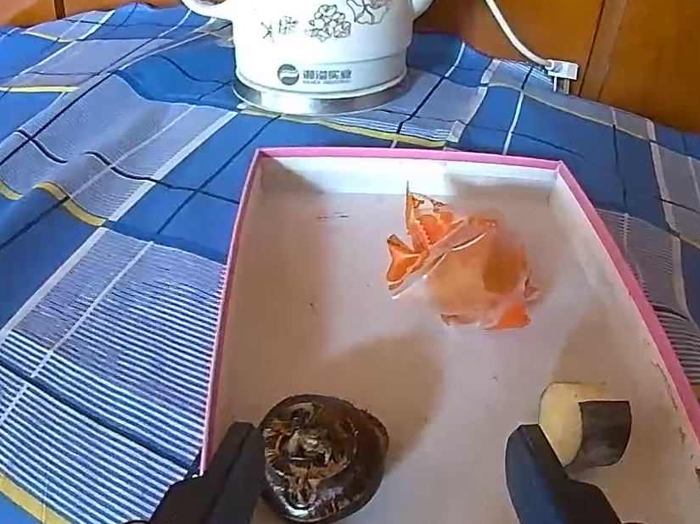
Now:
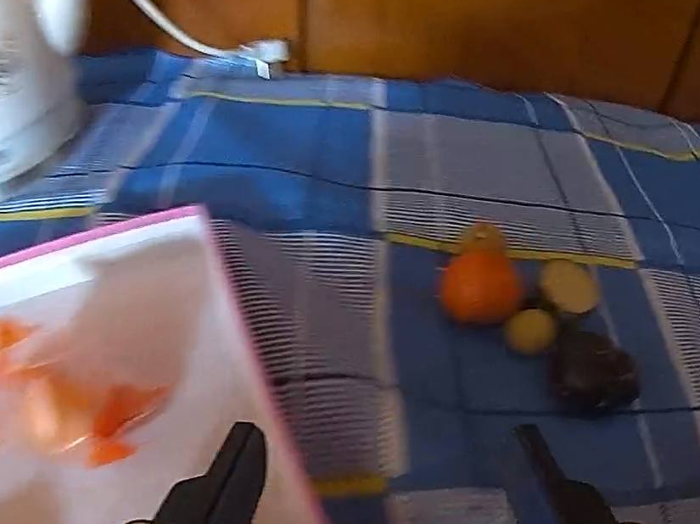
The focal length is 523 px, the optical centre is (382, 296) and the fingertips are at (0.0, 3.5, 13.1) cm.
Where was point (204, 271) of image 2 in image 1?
[554, 216]
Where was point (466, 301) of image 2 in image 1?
out of view
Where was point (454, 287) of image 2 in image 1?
out of view
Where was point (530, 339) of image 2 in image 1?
out of view
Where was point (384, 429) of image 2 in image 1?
out of view
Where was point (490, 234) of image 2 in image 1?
out of view
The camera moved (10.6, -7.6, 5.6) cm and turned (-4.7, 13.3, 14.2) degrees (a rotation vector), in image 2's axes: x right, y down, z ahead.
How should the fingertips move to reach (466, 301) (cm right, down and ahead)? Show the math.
Same point in image 1: out of view, so can't triangulate
Depth by eye ~ 24.8 cm
Right of the camera = (x - centre x) * depth / focal length = (466 - 382) * 24.8 / 523 = 4.0 cm
Down from the camera = (y - centre y) * depth / focal length = (301 - 296) * 24.8 / 523 = 0.2 cm
From the fingertips = (right, down, depth) - fingertips = (4.0, 0.2, 24.8) - (0.0, 3.5, 13.1) = (4.0, -3.3, 11.7) cm
Is that point where the fingertips would close? no
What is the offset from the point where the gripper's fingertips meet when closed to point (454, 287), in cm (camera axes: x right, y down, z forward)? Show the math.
Same point in image 1: out of view, so can't triangulate
Depth by eye ~ 25.1 cm
Right of the camera = (x - centre x) * depth / focal length = (454 - 382) * 25.1 / 523 = 3.5 cm
Down from the camera = (y - centre y) * depth / focal length = (287 - 296) * 25.1 / 523 = -0.4 cm
From the fingertips = (right, down, depth) - fingertips = (3.5, -0.4, 25.1) - (0.0, 3.5, 13.1) = (3.5, -3.9, 12.0) cm
Is that point where the fingertips would close? no
